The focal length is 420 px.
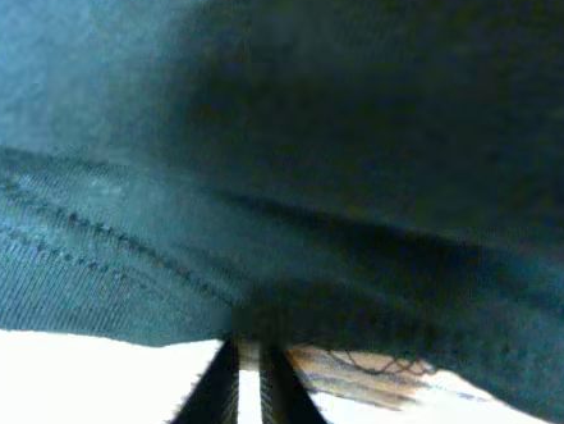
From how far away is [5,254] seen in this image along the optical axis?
3.96 inches

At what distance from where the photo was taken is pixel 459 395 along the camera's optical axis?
94 mm

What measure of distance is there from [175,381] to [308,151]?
2.65 inches

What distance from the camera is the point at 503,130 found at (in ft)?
0.26

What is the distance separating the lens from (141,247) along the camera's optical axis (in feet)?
0.33

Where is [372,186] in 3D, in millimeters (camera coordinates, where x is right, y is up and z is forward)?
(18, 5, 86)

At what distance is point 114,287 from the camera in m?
0.10

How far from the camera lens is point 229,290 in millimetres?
99

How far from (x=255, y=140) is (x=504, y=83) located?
47mm

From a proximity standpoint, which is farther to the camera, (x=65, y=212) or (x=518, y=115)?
(x=65, y=212)

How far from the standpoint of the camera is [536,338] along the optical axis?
0.300 feet

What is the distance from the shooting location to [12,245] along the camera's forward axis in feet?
0.33

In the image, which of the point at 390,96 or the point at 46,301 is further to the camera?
the point at 46,301

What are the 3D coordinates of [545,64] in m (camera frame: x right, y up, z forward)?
(0.045, 0.025, 0.075)

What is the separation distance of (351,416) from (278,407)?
0.138 ft

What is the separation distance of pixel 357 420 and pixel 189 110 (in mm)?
80

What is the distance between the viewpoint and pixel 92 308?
0.10 metres

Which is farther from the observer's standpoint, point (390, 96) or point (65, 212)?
point (65, 212)

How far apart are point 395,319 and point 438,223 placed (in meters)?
0.02

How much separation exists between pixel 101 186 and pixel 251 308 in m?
0.05

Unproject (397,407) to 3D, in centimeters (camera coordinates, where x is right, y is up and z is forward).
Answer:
(2.6, -4.5, 9.7)
